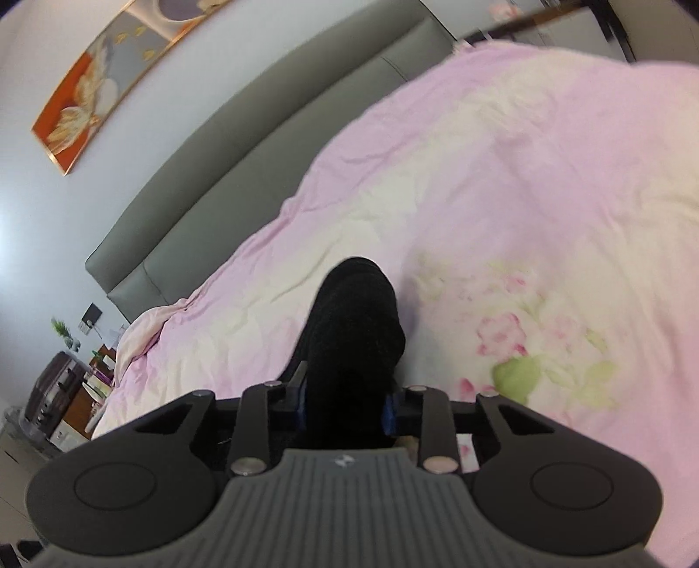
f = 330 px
**What is the distance between the camera and the grey headboard located at 244,175 in cm? Answer in JSON.**
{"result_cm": 106.4}

**Can you tell me whether the point at 498,199 or the point at 246,365 is closer to the camera? Answer in JSON.**
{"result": "point at 498,199"}

**What distance separates the point at 364,86 from the camera in cm? Answer in JSON.**
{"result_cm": 98.1}

**Looking at this photo, what's the depth of the point at 234,387 in cm? Answer in JSON.**
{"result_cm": 36.8}

**What's the z-distance of the point at 145,407 from the camera in cm? Answer in JSON.**
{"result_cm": 52.1}

**What depth does the camera see the point at 107,275 at in cm? Answer in JSON.**
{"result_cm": 117.7}

